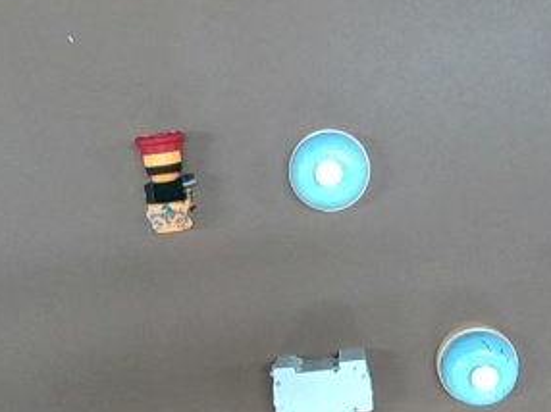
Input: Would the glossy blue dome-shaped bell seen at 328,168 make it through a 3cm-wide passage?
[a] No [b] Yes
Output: a
